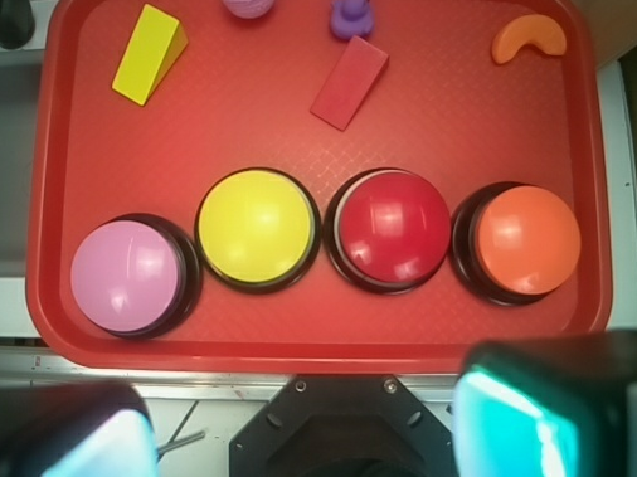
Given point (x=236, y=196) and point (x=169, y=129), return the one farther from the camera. Point (x=169, y=129)
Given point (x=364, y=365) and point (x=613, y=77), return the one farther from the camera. Point (x=613, y=77)
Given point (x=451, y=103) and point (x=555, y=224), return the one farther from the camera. Point (x=451, y=103)
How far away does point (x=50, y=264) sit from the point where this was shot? About 27.9 centimeters
